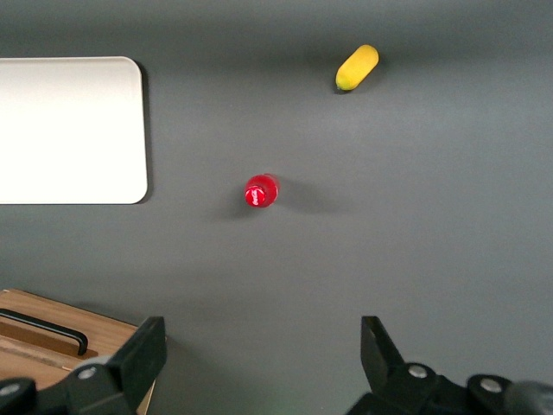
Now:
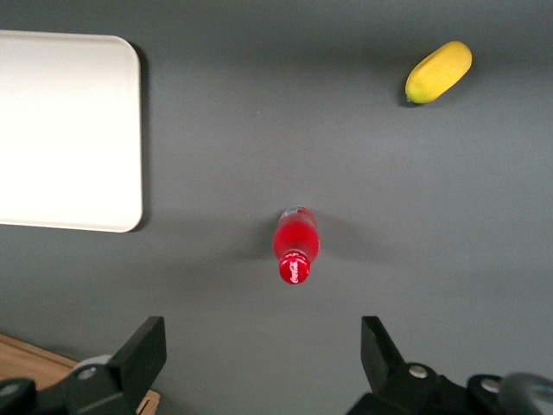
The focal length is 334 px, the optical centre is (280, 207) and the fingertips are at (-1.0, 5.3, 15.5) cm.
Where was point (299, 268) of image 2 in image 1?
[258, 195]
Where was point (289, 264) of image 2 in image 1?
[251, 192]
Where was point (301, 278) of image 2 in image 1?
[261, 202]
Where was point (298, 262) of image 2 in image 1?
[257, 190]
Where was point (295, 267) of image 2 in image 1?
[255, 194]
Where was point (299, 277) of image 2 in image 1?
[259, 201]
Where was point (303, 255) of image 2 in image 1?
[261, 187]
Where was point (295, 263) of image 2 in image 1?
[255, 191]
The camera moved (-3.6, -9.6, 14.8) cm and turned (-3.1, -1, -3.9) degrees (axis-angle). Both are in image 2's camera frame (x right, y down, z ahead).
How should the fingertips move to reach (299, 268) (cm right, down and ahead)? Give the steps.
Same point in image 1: (258, 195)
Lens distortion: small
With the camera's turn undone = (258, 195) rotated by (3.1, 1, 3.9) degrees = (265, 176)
Disparity in y = 176 − 268 = -92 px
Pixels from centre = 176 − 207 = -31 px
Depth = (focal length × move down − pixels from centre × move ahead) / disparity = (334 × (-9.6) − (-31) × 14.8) / (-92) = (-3206.4 − (-458.8)) / (-92) = -2747.6 / (-92) = 29.9 cm
Right of the camera = (x − centre x) × depth / focal length = (299 − 280) × 29.9 / 334 = 1.7 cm
Down from the camera = (y − centre y) × depth / focal length = (268 − 207) × 29.9 / 334 = 5.5 cm
Offset = (right, down, depth) − fingertips = (1.7, 5.5, 29.9) − (-1.0, 5.3, 15.5) = (2.7, 0.2, 14.4) cm
Between the fingers? no
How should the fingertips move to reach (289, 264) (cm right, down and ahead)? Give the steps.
Same point in image 1: (251, 192)
Lens distortion: small
With the camera's turn undone = (251, 192) rotated by (3.1, 1, 3.9) degrees = (258, 172)
Disparity in y = 172 − 264 = -92 px
Pixels from centre = 172 − 207 = -35 px
Depth = (focal length × move down − pixels from centre × move ahead) / disparity = (334 × (-9.6) − (-35) × 14.8) / (-92) = (-3206.4 − (-518)) / (-92) = -2688.4 / (-92) = 29.2 cm
Right of the camera = (x − centre x) × depth / focal length = (289 − 280) × 29.2 / 334 = 0.8 cm
Down from the camera = (y − centre y) × depth / focal length = (264 − 207) × 29.2 / 334 = 5.0 cm
Offset = (right, down, depth) − fingertips = (0.8, 5.0, 29.2) − (-1.0, 5.3, 15.5) = (1.8, -0.3, 13.7) cm
Between the fingers? no
